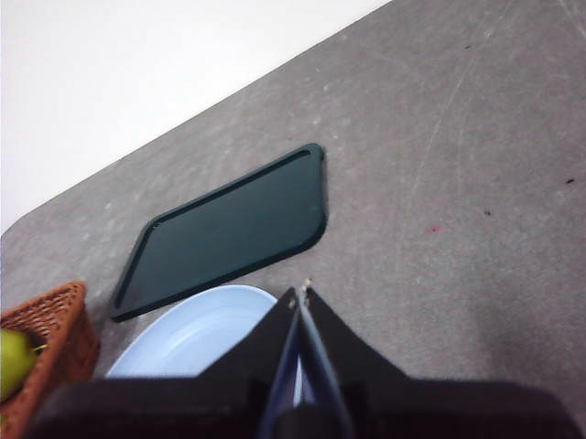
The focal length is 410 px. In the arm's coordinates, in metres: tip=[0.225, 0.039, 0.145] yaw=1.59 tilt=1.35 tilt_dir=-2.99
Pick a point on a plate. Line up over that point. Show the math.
Plate: at (197, 336)
Going straight down, the gripper lands: below the image
Error right in the image ≈ -0.172 m
Error up in the image ≈ 0.147 m
Image right, in the arm's axes = (cos(yaw), sin(yaw)) = (cos(1.59), sin(1.59)) = (-0.019, 1.000)
Image up, in the arm's axes = (-sin(yaw), cos(yaw)) = (-1.000, -0.019)
Move = error right × image right + error up × image up = -0.172 × (-0.019, 1.000) + 0.147 × (-1.000, -0.019) = (-0.144, -0.175) m
Target = tip + move = (0.225, 0.039) + (-0.144, -0.175) = (0.081, -0.136) m
Length of the move = √((-0.144)² + (-0.175)²) = 0.227 m
Lined up before moving (within 0.02 m)? 0.227 ≥ 0.02, so no
